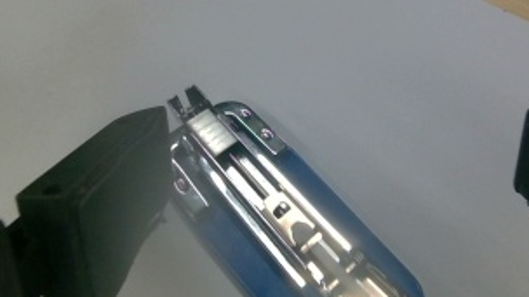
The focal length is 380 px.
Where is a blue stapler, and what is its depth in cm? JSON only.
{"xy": [298, 250], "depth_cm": 13.1}
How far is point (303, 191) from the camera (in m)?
0.15
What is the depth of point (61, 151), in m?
0.20
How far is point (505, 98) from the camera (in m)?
0.21
